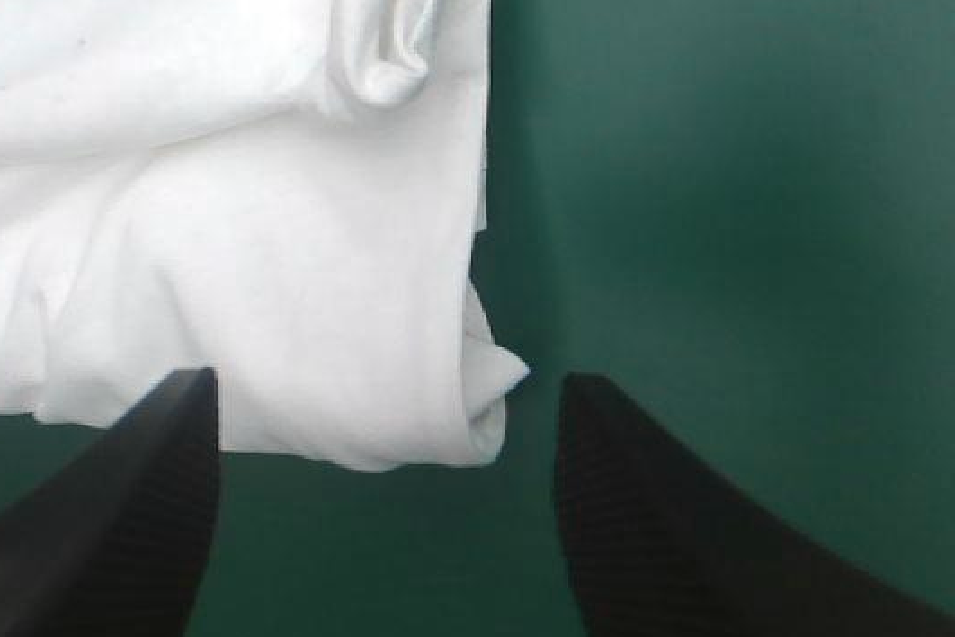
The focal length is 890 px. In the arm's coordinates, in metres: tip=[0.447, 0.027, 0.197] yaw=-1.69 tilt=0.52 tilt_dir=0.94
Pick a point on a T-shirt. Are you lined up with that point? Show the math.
T-shirt: at (166, 155)
Where the gripper would land: (584, 286)
Offset right in the picture ≈ -0.106 m
Offset up in the picture ≈ 0.030 m
Picture right, in the arm's axes = (cos(yaw), sin(yaw)) = (cos(-1.69), sin(-1.69)) = (-0.119, -0.993)
Picture up, in the arm's axes = (-sin(yaw), cos(yaw)) = (0.993, -0.119)
Move = offset right · picture right + offset up · picture up = -0.106 · (-0.119, -0.993) + 0.030 · (0.993, -0.119) = (0.042, 0.102) m
New position = tip + move = (0.447, 0.027) + (0.042, 0.102) = (0.489, 0.129) m
Distance to move = √(0.042² + 0.102²) = 0.110 m
Lined up (within 0.02 m)? 0.110 ≥ 0.02, so no
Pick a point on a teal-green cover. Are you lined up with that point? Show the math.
Teal-green cover: at (740, 81)
Where the gripper would land: (584, 286)
Offset right in the picture ≈ 0.033 m
Offset up in the picture ≈ 0.051 m
Picture right, in the arm's axes = (cos(yaw), sin(yaw)) = (cos(-1.69), sin(-1.69)) = (-0.119, -0.993)
Picture up, in the arm's axes = (-sin(yaw), cos(yaw)) = (0.993, -0.119)
Move = offset right · picture right + offset up · picture up = 0.033 · (-0.119, -0.993) + 0.051 · (0.993, -0.119) = (0.047, -0.039) m
New position = tip + move = (0.447, 0.027) + (0.047, -0.039) = (0.494, -0.012) m
Distance to move = √(0.047² + (-0.039)²) = 0.061 m
Lined up (within 0.02 m)? 0.061 ≥ 0.02, so no
